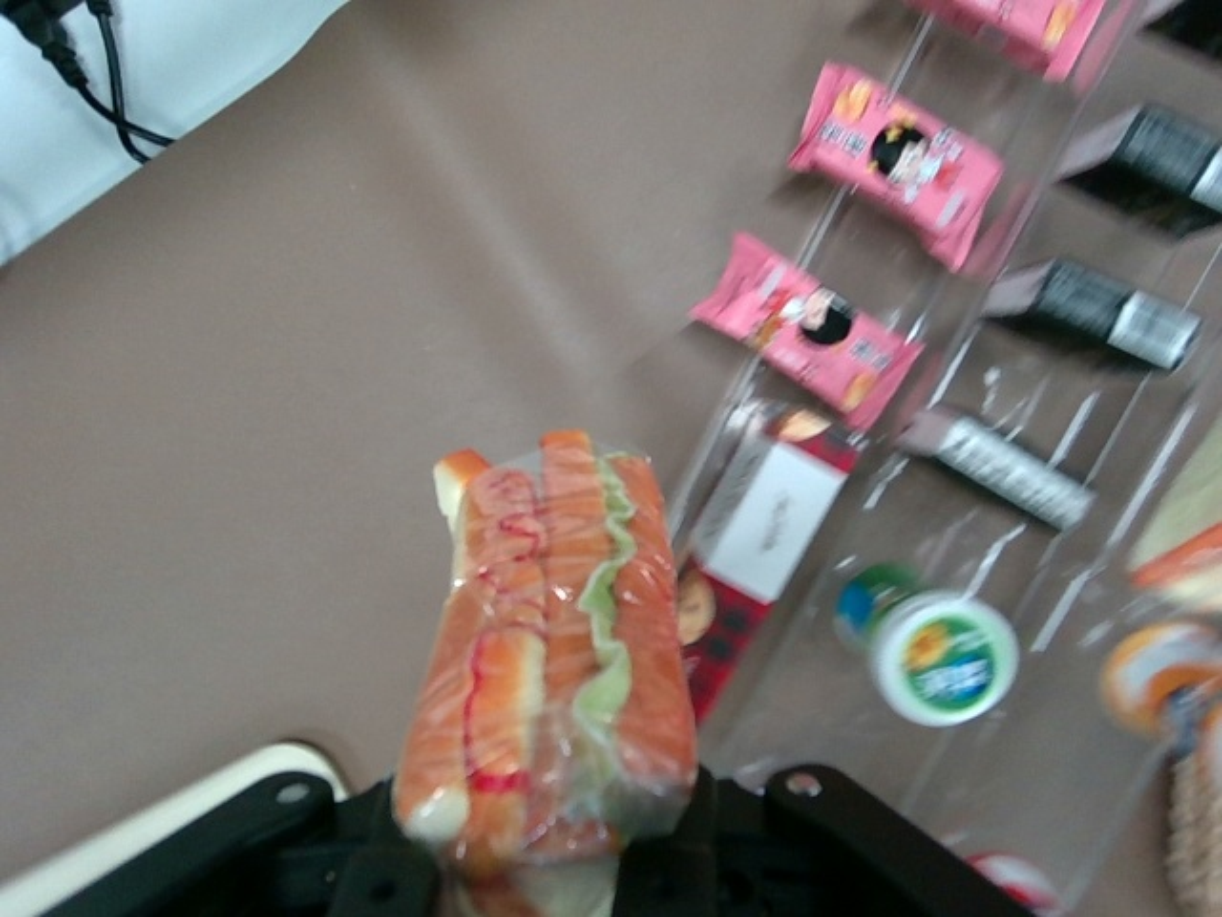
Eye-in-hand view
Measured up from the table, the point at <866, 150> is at 7.0 centimeters.
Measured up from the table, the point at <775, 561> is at 11.6 centimeters.
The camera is 48.2 centimeters above the table.
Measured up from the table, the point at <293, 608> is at 0.0 centimeters.
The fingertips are 33.3 centimeters off the table.
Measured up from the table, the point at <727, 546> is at 11.6 centimeters.
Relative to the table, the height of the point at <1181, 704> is 19.7 centimeters.
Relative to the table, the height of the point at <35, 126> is 0.0 centimeters.
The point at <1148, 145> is 14.9 centimeters above the table.
